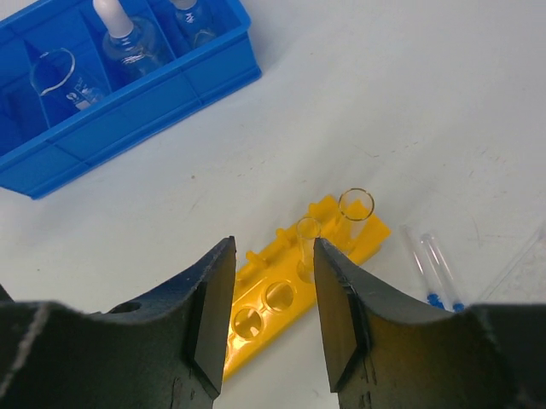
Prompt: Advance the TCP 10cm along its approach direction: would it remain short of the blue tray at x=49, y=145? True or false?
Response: True

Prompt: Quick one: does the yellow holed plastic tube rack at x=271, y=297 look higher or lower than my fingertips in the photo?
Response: In the photo, the yellow holed plastic tube rack at x=271, y=297 appears lower than the fingertips.

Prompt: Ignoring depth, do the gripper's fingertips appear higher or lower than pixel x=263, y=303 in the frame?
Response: In the frame, the gripper's fingertips appear higher than pixel x=263, y=303.

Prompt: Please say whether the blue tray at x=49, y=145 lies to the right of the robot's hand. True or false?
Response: False

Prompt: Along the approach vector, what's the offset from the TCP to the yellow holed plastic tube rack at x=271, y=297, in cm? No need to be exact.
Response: 3cm or so.

